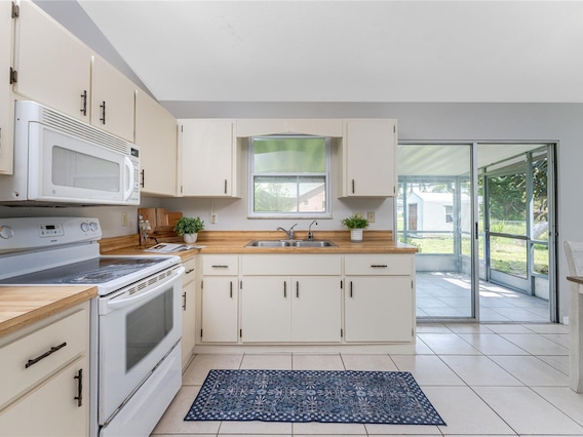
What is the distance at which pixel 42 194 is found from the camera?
116cm

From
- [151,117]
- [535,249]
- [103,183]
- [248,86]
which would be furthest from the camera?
[535,249]

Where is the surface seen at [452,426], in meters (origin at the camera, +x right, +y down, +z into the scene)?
(0.92, 1.19, 1.53)

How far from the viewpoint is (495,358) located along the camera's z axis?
2.25 meters

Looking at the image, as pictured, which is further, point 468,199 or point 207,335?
point 468,199

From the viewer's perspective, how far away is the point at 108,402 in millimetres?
1139

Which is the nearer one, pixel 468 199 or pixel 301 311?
pixel 301 311

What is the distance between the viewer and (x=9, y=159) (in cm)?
110

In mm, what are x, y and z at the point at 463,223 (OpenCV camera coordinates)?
(2003, 53, 3111)

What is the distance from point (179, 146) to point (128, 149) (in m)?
0.85

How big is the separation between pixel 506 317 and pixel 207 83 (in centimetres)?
421

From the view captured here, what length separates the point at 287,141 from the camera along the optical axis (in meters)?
2.98

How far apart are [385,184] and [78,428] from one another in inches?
102

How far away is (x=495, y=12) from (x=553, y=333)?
3048 mm

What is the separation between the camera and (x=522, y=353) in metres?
2.33

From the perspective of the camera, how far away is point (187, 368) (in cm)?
212

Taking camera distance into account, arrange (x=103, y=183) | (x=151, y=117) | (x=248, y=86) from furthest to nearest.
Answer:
(x=248, y=86) > (x=151, y=117) > (x=103, y=183)

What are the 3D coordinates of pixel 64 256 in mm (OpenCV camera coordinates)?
(-1315, 222, 1564)

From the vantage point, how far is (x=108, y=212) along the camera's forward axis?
2133 mm

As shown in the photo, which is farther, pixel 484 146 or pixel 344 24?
pixel 484 146

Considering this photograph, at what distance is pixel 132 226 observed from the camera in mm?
2447

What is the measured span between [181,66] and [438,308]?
3.78 meters

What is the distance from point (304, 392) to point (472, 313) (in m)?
2.33
